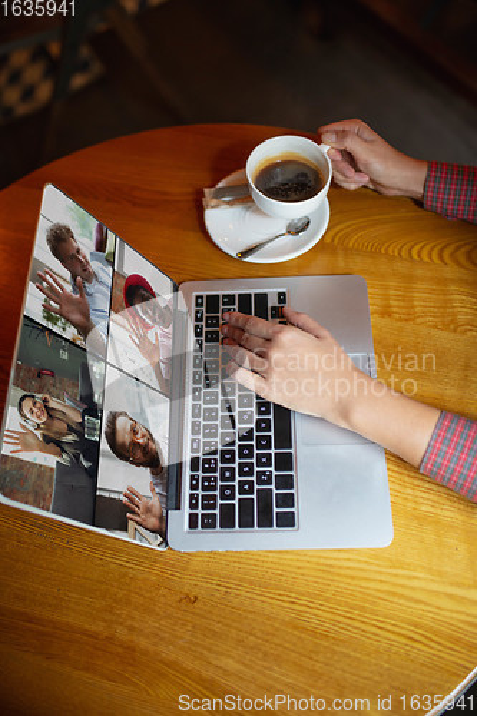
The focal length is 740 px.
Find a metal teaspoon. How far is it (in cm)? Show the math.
Location: (290, 231)
Opposite edges: (237, 257), (308, 219)
Apparent size = √((308 − 237)² + (257 − 219)²) = 81 px
Physical size ≈ 9.6 cm
Depth = focal length × physical size ÷ apparent size = 740 × 9.6 ÷ 81 = 87.7 cm
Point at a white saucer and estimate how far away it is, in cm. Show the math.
Location: (261, 228)
Opposite edges: (204, 216), (320, 238)
Apparent size = √((320 − 204)² + (238 − 216)²) = 118 px
Physical size ≈ 14.1 cm
Depth = focal length × physical size ÷ apparent size = 740 × 14.1 ÷ 118 = 88.4 cm
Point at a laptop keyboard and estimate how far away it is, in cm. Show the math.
Location: (235, 431)
Opposite edges: (224, 294), (247, 529)
Apparent size = √((247 − 224)² + (529 − 294)²) = 236 px
Physical size ≈ 25.5 cm
Depth = focal length × physical size ÷ apparent size = 740 × 25.5 ÷ 236 = 80.0 cm
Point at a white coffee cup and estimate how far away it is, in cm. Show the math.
Location: (280, 155)
Opposite edges: (281, 216), (295, 136)
Apparent size = √((295 − 281)² + (216 − 136)²) = 81 px
Physical size ≈ 9.3 cm
Depth = focal length × physical size ÷ apparent size = 740 × 9.3 ÷ 81 = 85.0 cm
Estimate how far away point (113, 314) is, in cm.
77.0
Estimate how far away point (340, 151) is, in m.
0.892
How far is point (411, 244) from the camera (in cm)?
88.5
